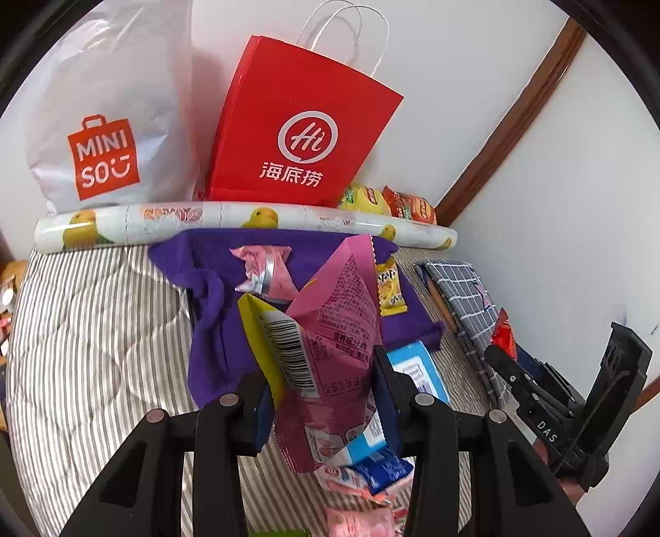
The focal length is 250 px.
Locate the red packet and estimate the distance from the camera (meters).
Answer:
(503, 339), 0.206 meters

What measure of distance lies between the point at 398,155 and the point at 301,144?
322mm

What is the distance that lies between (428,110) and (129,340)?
66.7 cm

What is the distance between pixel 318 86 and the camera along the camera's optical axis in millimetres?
241

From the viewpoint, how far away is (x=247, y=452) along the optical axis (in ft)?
0.205

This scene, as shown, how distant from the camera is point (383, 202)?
54.8 cm

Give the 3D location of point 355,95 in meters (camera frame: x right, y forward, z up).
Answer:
(0.039, 0.265, 0.255)

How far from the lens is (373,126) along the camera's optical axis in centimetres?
31.9

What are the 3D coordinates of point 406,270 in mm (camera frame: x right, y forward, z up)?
(165, 502, 34)

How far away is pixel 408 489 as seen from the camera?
0.220 m

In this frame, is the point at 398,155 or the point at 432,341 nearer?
the point at 432,341

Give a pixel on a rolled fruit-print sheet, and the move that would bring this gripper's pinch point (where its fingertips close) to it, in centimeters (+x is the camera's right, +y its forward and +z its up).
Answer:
[231,223], offset (-12.1, 17.3, 11.6)

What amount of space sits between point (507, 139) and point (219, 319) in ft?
2.758

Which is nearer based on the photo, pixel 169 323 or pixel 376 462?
pixel 376 462

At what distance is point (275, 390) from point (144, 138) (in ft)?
0.919

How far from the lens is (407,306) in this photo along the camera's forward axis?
0.396m

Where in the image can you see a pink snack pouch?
(334, 331)

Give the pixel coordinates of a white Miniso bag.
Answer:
(103, 124)

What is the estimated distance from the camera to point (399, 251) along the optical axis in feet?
1.752

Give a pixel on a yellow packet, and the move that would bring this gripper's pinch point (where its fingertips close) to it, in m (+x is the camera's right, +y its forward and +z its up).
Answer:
(390, 291), offset (0.095, 0.232, 0.027)

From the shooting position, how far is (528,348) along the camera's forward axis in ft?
1.802

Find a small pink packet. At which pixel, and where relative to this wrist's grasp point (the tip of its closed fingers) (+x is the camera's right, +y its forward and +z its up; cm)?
[264,273], offset (-6.7, 14.3, 5.0)

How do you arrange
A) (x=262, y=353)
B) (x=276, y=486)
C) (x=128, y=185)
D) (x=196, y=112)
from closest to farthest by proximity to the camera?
(x=262, y=353) → (x=276, y=486) → (x=128, y=185) → (x=196, y=112)
